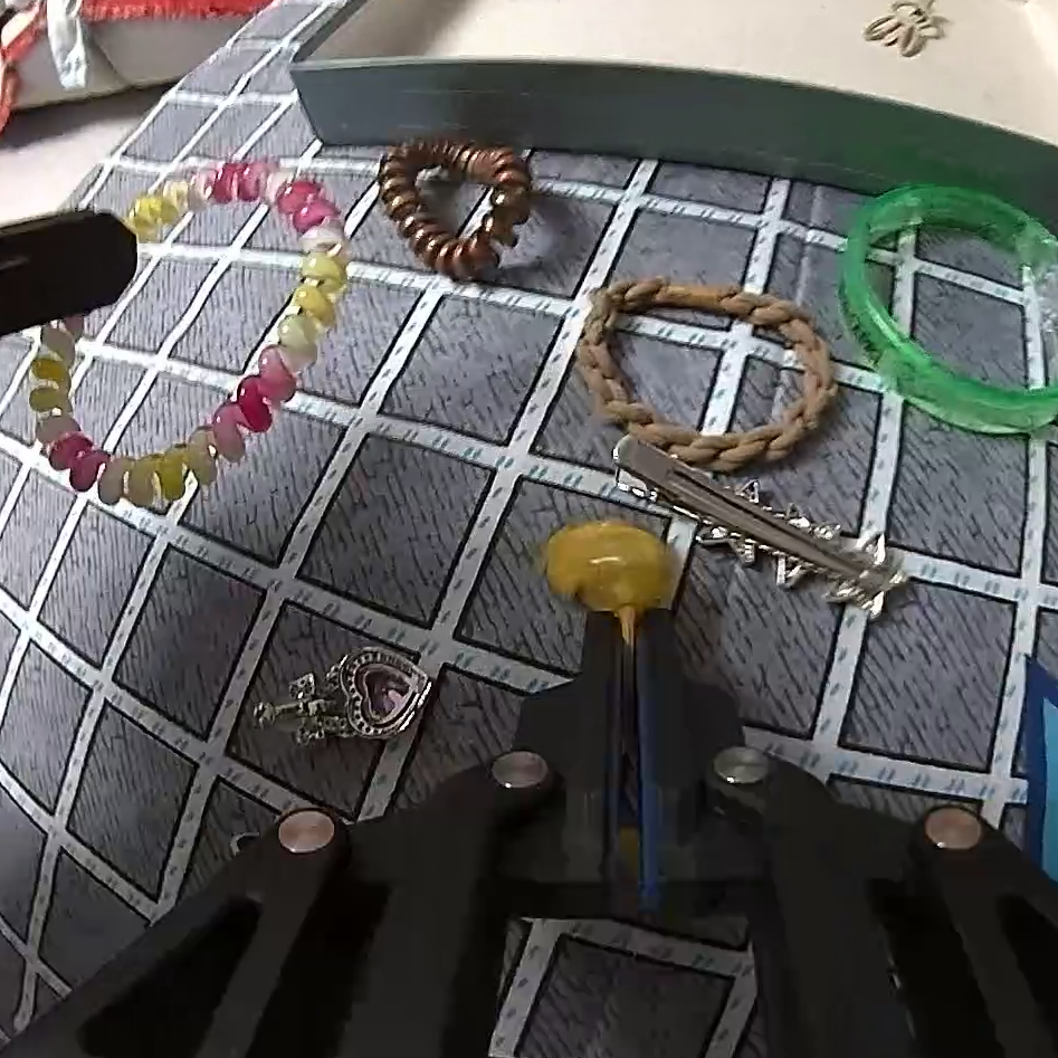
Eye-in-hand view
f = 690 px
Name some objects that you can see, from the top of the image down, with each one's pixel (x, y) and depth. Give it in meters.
brown coil hair tie: [503, 171], 0.161 m
colorful beaded bracelet: [161, 478], 0.099 m
silver hair clip: [863, 572], 0.134 m
silver hair clip: [373, 693], 0.126 m

